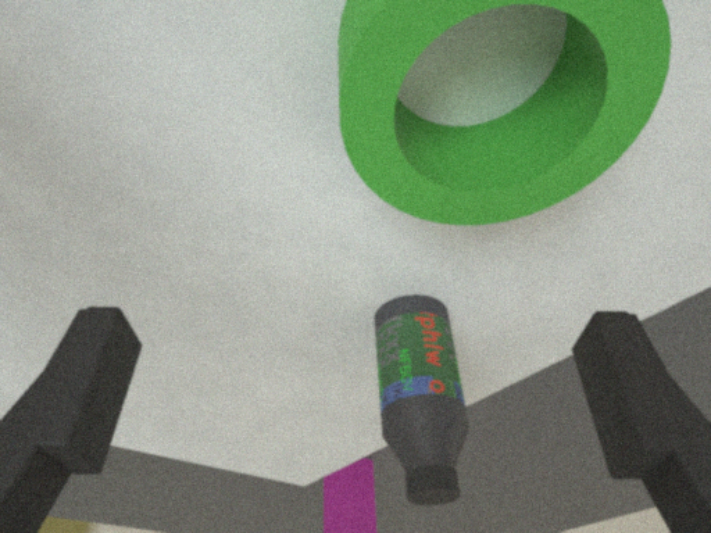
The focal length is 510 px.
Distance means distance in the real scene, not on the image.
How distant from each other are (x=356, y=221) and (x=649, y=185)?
0.161 m

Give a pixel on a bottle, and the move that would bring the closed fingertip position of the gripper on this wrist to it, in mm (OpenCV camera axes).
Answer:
[421,396], offset (38, 61, 175)

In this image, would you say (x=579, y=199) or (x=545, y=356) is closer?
(x=579, y=199)

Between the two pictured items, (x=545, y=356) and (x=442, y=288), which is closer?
(x=442, y=288)

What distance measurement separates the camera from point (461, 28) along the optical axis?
0.691 feet

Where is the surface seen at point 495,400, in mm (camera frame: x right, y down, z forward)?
(693, 665, 2536)

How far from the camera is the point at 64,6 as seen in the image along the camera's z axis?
0.199m

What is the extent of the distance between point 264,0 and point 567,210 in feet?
0.639

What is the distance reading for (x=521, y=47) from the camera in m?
0.218

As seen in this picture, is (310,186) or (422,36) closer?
(422,36)

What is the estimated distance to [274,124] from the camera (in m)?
0.242

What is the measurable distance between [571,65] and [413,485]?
22.3 centimetres

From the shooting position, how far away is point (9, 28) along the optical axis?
20.5cm

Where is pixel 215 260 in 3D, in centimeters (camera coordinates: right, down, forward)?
(-8.6, -0.4, 31.4)

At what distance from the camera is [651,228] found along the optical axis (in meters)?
0.305

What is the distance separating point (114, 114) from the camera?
235 millimetres

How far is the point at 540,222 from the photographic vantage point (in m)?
0.298
